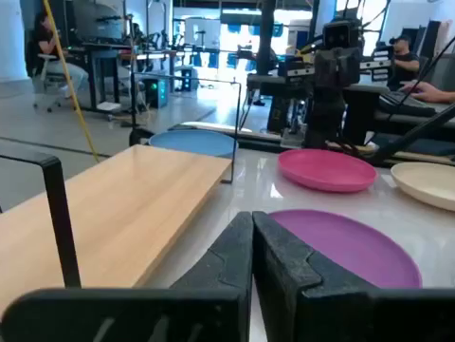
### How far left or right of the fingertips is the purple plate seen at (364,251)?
Looks like 6.6 inches to the right.

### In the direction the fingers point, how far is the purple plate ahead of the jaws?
I'd say 9.3 inches.

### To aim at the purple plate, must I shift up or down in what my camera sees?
Shift down, then it points at the purple plate.

